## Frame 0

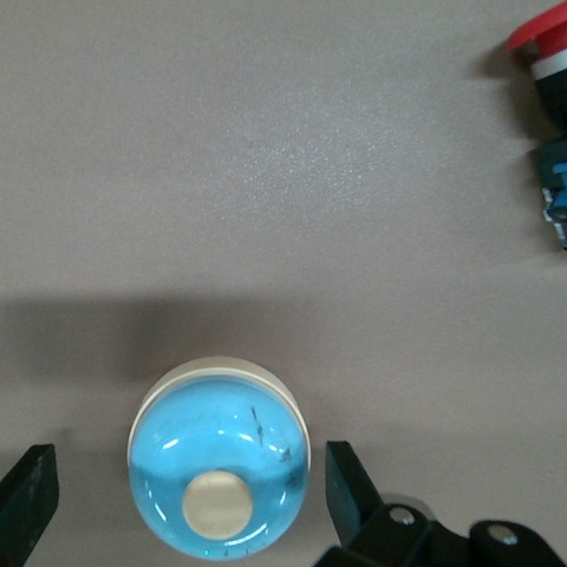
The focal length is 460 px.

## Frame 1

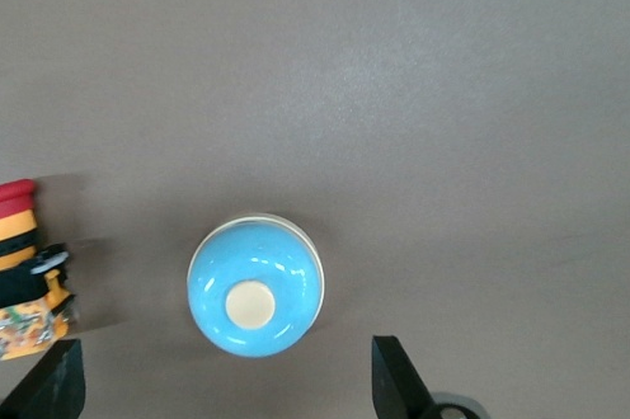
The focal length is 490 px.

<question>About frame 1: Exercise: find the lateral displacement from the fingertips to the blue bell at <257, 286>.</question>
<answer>About 10 mm right.</answer>
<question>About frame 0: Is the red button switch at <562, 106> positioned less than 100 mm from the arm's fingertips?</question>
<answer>No.</answer>
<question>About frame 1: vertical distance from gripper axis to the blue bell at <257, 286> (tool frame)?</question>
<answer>Move 8 mm up.</answer>
